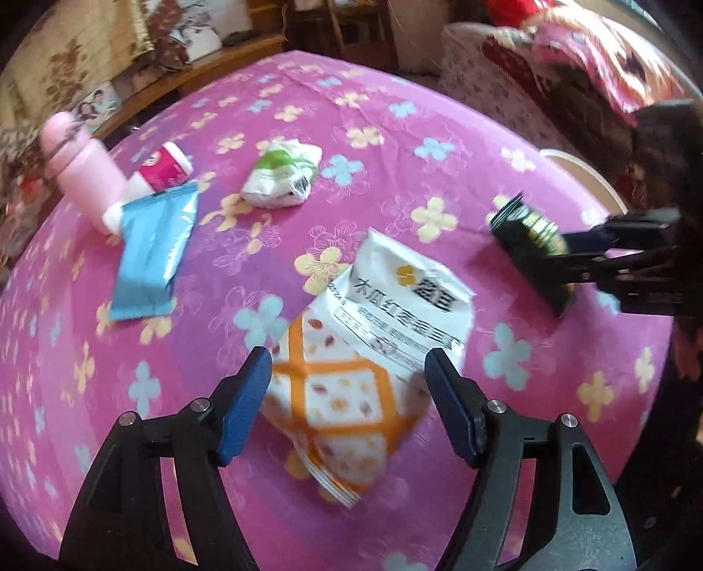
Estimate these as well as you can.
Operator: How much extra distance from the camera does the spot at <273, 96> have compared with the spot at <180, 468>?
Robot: roughly 275 mm
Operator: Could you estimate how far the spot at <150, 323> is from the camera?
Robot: roughly 171 mm
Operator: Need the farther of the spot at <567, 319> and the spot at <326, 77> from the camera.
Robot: the spot at <326, 77>
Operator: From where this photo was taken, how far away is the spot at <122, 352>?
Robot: roughly 161 mm
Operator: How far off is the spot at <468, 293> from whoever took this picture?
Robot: roughly 148 mm
